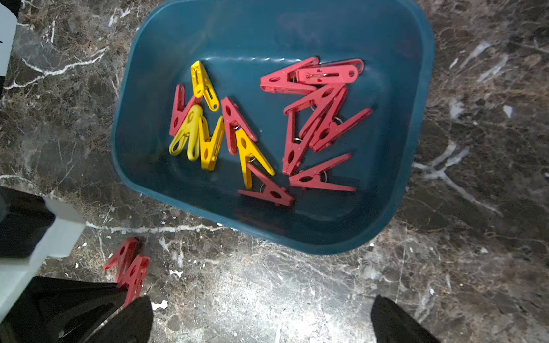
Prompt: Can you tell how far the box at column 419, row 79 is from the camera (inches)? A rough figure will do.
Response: 5 in

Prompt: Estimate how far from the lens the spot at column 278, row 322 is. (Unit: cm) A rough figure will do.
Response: 20 cm

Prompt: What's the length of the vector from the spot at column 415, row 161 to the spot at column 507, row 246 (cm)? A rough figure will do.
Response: 8 cm

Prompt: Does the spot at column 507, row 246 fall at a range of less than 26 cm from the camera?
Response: Yep

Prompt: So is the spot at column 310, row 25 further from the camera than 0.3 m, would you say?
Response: Nope

